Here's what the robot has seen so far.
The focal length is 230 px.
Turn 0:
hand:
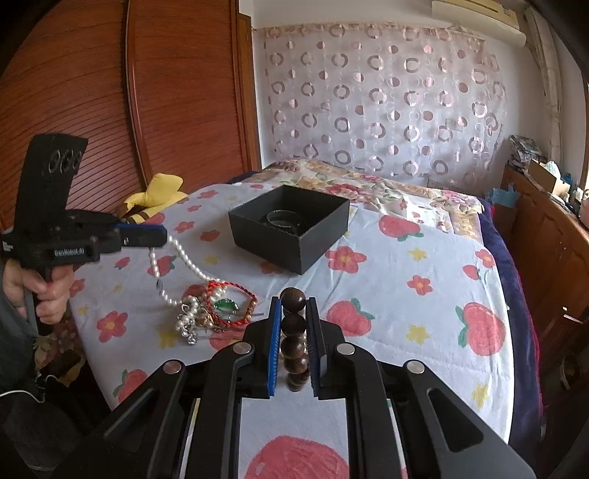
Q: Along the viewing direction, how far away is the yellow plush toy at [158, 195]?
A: 682 mm
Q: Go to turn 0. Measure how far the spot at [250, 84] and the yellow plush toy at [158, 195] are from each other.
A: 1807 mm
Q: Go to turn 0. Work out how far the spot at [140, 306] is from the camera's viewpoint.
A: 241 mm
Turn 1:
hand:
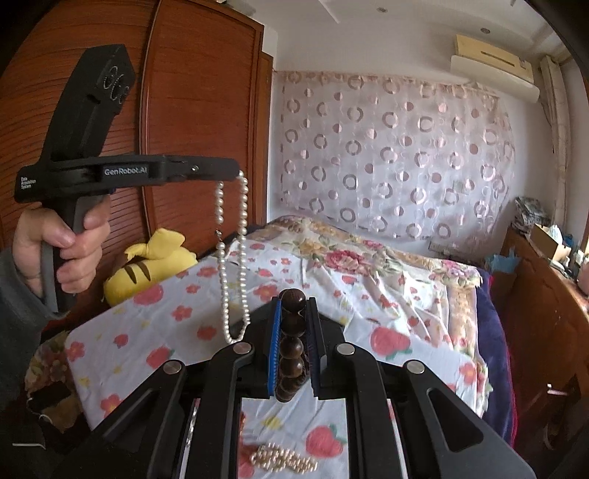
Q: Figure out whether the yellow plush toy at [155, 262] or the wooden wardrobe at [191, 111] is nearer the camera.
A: the yellow plush toy
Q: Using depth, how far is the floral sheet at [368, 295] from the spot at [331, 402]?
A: 694 mm
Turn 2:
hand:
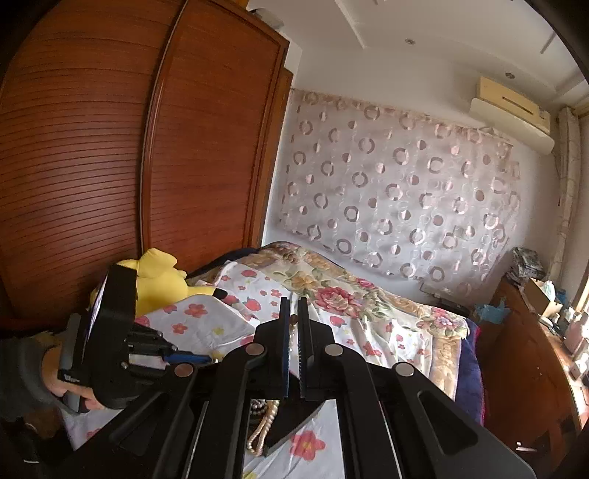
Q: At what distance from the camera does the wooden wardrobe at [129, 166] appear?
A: 656 mm
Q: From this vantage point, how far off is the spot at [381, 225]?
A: 1898 mm
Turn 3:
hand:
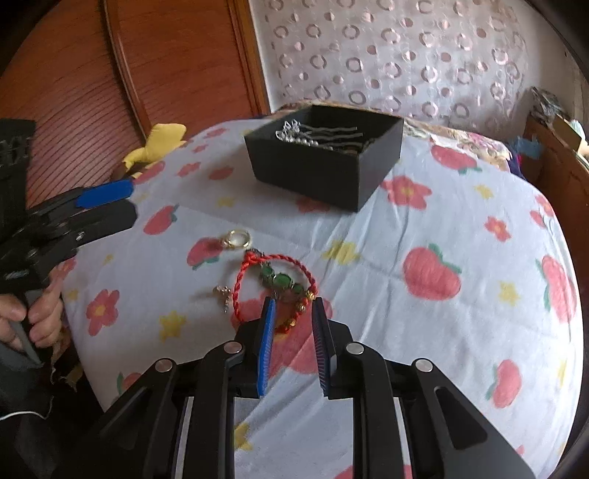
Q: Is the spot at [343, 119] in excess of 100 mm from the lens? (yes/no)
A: yes
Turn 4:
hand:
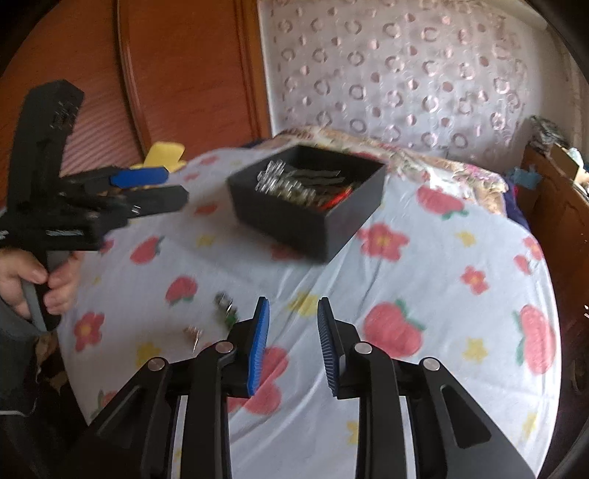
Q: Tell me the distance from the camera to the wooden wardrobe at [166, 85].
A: 639 mm
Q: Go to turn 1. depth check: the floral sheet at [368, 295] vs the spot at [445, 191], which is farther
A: the spot at [445, 191]
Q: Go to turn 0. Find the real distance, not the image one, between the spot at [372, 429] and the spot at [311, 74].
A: 2281 mm
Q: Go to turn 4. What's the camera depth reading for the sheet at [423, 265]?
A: 189 mm
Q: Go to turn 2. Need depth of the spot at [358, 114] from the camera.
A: 1723 mm
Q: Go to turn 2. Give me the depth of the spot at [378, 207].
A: 1869 mm
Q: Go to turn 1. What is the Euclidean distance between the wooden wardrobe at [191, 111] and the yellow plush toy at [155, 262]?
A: 692 mm
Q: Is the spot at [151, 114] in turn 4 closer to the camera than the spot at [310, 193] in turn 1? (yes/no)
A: yes
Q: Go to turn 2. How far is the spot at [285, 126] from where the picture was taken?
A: 2089 mm
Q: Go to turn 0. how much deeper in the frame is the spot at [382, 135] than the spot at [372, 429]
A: 1671 mm
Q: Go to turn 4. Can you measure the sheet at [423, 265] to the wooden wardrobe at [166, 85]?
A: 1045 mm
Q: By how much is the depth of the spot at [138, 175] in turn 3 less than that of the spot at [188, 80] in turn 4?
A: 173 mm
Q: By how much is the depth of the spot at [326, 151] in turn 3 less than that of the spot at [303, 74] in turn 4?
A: 1465 mm
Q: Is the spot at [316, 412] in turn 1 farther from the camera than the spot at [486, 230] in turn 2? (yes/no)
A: no
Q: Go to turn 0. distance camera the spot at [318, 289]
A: 261 mm
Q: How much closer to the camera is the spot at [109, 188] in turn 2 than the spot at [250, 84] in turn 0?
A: 1169 mm
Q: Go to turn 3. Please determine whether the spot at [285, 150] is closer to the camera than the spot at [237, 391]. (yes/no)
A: no
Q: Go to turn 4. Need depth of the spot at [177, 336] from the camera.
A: 157 mm
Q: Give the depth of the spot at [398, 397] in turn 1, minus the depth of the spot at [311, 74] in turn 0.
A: -1564 mm
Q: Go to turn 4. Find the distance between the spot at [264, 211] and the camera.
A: 210 mm
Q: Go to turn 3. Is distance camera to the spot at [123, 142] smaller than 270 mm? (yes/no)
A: no
